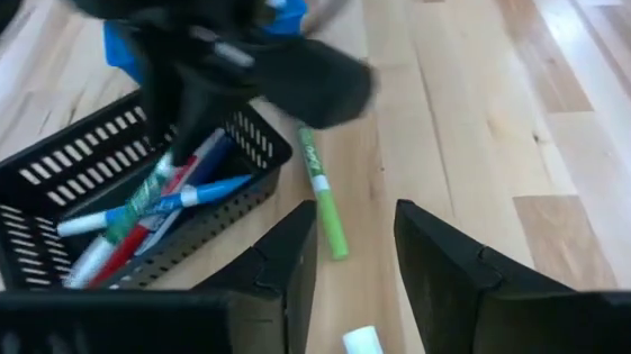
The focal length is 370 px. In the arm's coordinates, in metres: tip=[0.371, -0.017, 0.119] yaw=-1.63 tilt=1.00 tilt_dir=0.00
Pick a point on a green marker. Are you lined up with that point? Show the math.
Green marker: at (318, 180)
Going straight down, the gripper lands at: (361, 319)
Gap right in the picture ≈ -0.024 m
Gap up in the picture ≈ 0.087 m
Picture right, in the arm's axes = (cos(yaw), sin(yaw)) = (cos(-1.63), sin(-1.63)) = (-0.059, -0.998)
Picture up, in the arm's axes = (-sin(yaw), cos(yaw)) = (0.998, -0.059)
Move = gap right × picture right + gap up × picture up = -0.024 × (-0.059, -0.998) + 0.087 × (0.998, -0.059) = (0.088, 0.019) m
New position = tip + move = (0.371, -0.017) + (0.088, 0.019) = (0.459, 0.002) m
Distance to move = √(0.088² + 0.019²) = 0.090 m
Lined up (within 0.02 m)? 0.090 ≥ 0.02, so no
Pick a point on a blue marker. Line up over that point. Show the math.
Blue marker: at (204, 194)
Going straight down, the gripper lands at: (361, 319)
Gap right in the picture ≈ -0.097 m
Gap up in the picture ≈ 0.069 m
Picture right, in the arm's axes = (cos(yaw), sin(yaw)) = (cos(-1.63), sin(-1.63)) = (-0.059, -0.998)
Picture up, in the arm's axes = (-sin(yaw), cos(yaw)) = (0.998, -0.059)
Move = gap right × picture right + gap up × picture up = -0.097 × (-0.059, -0.998) + 0.069 × (0.998, -0.059) = (0.075, 0.093) m
New position = tip + move = (0.371, -0.017) + (0.075, 0.093) = (0.446, 0.076) m
Distance to move = √(0.075² + 0.093²) = 0.119 m
Lined up before the move (within 0.02 m)? 0.119 ≥ 0.02, so no
